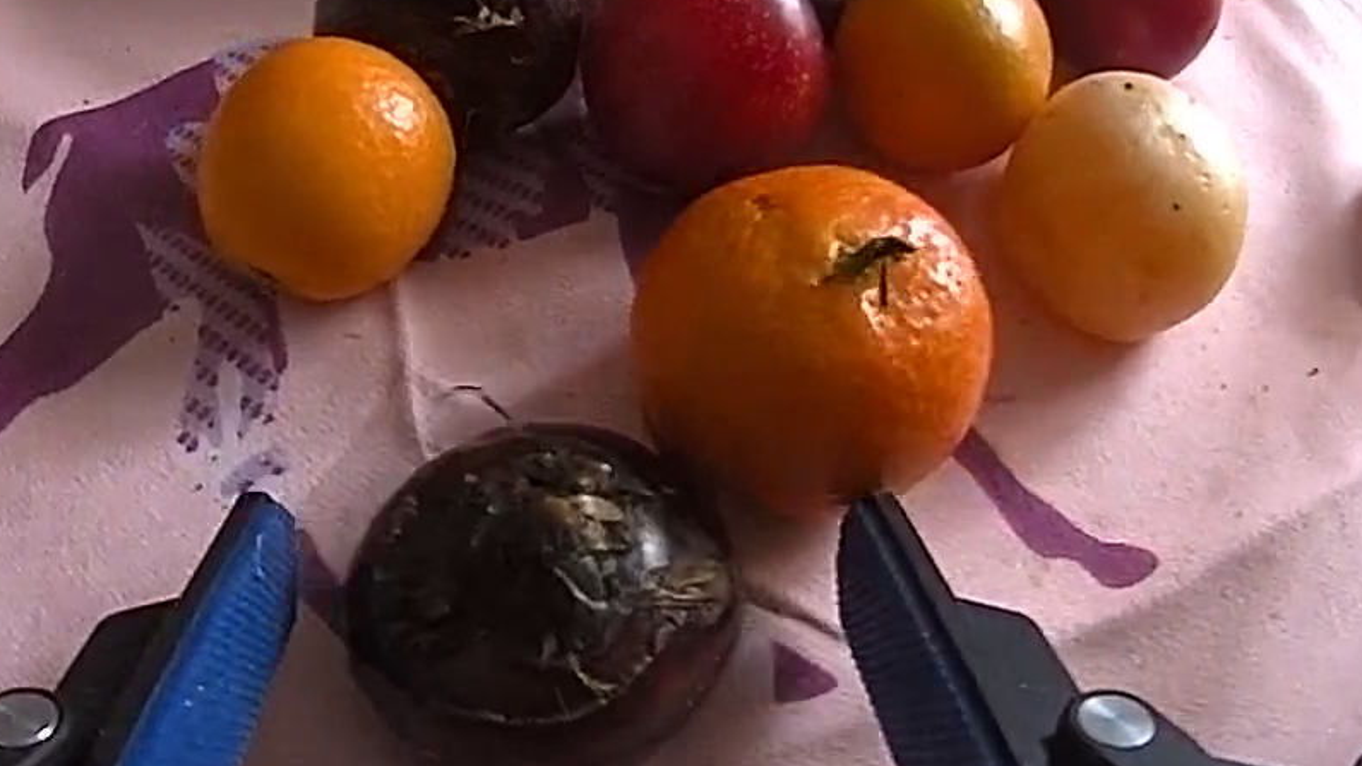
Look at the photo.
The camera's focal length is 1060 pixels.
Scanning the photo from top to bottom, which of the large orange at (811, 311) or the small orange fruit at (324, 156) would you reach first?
The small orange fruit
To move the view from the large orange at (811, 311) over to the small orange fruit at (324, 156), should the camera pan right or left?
Left
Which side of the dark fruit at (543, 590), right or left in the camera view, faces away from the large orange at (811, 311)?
Left
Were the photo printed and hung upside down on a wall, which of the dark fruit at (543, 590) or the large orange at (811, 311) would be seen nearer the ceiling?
The dark fruit
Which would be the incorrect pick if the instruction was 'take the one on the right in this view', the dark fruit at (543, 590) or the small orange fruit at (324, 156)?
The small orange fruit
